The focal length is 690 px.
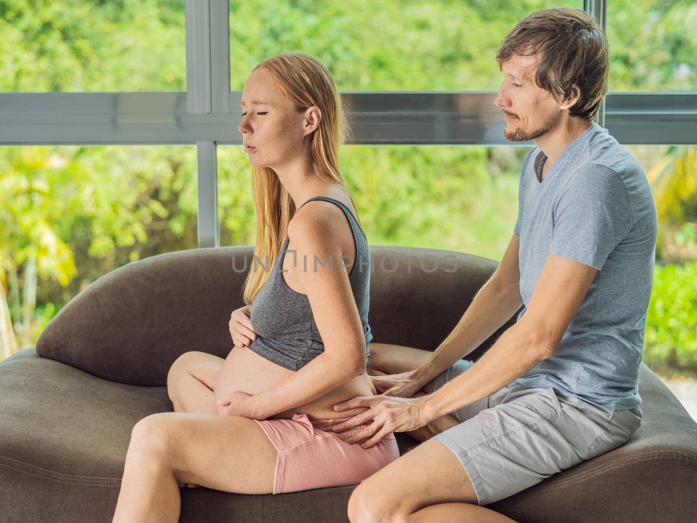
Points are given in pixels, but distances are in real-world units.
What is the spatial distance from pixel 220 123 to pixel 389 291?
0.94 meters

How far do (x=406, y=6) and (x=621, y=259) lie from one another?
2262mm

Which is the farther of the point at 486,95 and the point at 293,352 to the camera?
the point at 486,95

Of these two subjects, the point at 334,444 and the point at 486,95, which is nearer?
the point at 334,444

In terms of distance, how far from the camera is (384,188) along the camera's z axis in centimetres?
363

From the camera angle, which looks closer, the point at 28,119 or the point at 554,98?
the point at 554,98

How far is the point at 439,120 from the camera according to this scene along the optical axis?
8.47 feet

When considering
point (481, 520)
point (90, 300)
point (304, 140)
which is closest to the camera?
point (481, 520)

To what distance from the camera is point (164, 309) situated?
2.23 meters

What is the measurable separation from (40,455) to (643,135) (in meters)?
2.25

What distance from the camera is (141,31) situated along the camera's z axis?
10.5 ft

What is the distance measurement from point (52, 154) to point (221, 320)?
1.85 metres

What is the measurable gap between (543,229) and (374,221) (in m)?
2.23

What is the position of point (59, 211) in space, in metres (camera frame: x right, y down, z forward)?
(-1.54, -0.26, 3.66)

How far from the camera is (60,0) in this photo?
3.28 metres

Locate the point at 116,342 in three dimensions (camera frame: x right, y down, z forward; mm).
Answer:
(-740, 259, 2193)

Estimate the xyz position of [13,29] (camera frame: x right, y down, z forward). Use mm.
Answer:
(-1635, -1134, 3358)

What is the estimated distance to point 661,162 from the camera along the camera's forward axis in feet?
11.1

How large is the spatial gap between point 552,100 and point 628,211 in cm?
30

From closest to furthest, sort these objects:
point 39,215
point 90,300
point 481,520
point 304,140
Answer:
point 481,520
point 304,140
point 90,300
point 39,215

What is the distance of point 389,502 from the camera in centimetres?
133

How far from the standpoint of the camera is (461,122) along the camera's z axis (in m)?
2.58

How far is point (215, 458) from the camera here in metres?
1.40
